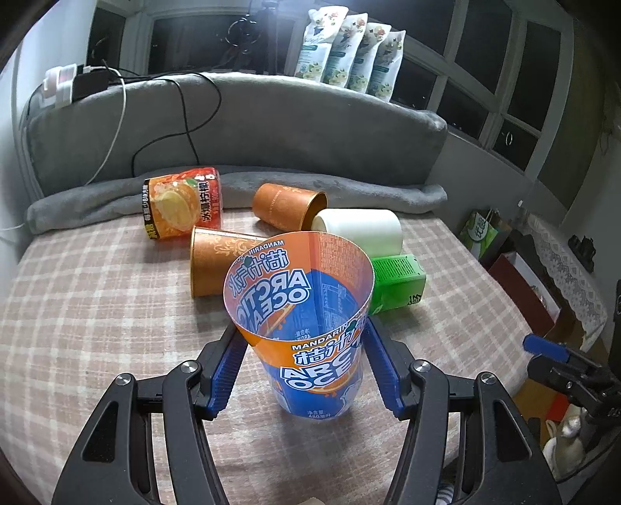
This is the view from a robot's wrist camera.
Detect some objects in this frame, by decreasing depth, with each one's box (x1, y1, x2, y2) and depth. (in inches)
green and white bag: [459, 209, 512, 268]; 23.1 in
brown paper cup: [253, 183, 327, 232]; 11.2 in
white cylindrical container: [311, 209, 402, 258]; 10.2 in
red and yellow package: [142, 167, 222, 239]; 9.1 in
green box: [369, 254, 426, 315]; 8.7 in
brown paper cup: [190, 227, 265, 298]; 7.6 in

